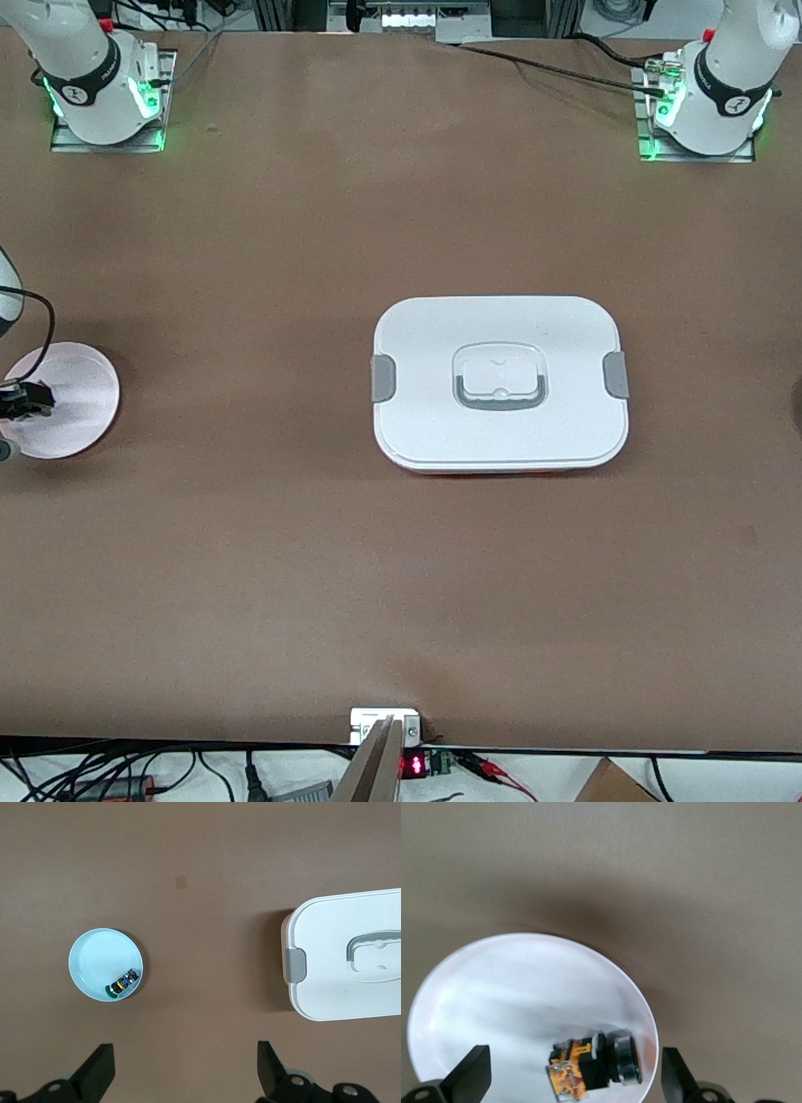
The arm's lateral step to align the jaws with the orange switch at (592, 1068) is 7 mm to the right.
Laterally, the plate at (499, 993) lies away from the gripper tips by 62 mm to the left.
In the gripper frame, the vertical correction needed to align with the orange switch at (592, 1068) is 27 mm down.
